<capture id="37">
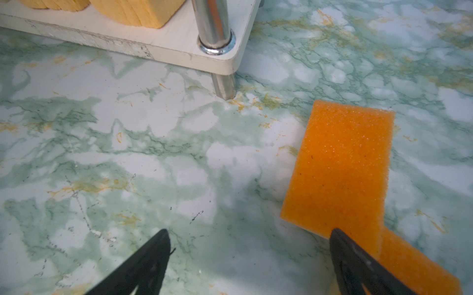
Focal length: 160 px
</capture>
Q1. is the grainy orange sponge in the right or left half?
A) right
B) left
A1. A

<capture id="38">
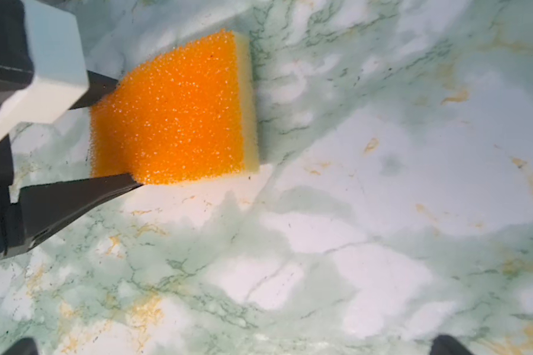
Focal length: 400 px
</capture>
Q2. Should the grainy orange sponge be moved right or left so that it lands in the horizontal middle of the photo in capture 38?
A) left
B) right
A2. B

